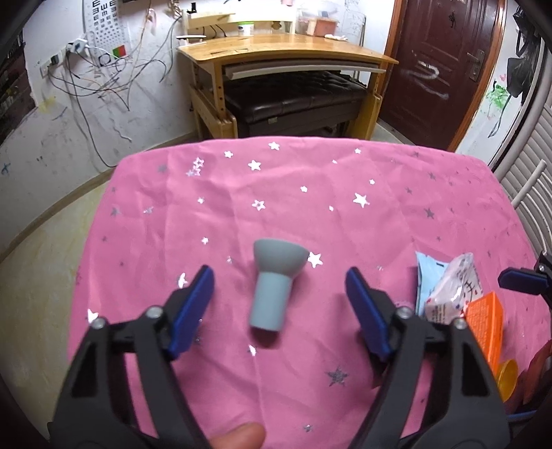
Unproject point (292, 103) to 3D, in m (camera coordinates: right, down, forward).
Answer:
(0.057, -0.531, 0.887)

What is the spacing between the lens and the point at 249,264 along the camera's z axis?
13.5cm

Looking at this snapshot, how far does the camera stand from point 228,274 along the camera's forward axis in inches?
5.11

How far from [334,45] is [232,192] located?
1.163 metres

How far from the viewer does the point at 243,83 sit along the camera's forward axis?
976 mm

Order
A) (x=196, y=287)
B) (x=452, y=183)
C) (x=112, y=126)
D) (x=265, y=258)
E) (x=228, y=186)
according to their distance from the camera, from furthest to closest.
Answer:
(x=112, y=126) > (x=452, y=183) > (x=228, y=186) > (x=265, y=258) > (x=196, y=287)

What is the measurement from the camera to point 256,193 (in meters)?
0.169

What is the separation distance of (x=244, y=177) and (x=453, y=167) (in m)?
0.284

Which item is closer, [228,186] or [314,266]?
[314,266]

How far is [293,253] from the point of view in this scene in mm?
111

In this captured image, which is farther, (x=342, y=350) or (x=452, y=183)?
(x=452, y=183)

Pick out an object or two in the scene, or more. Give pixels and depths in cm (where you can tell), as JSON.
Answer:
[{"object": "wooden desk", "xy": [287, 51], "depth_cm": 62.4}, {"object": "pink star-print tablecloth", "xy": [276, 193], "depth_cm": 17.1}, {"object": "radiator", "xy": [531, 179]}]

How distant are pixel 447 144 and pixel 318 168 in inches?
68.71

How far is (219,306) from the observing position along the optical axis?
0.117 m

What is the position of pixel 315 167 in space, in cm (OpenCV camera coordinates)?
(3.3, -4.7, 19.2)

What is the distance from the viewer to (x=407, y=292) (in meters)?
0.126

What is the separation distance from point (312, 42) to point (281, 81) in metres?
0.295

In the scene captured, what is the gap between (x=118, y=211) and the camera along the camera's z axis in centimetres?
15.1
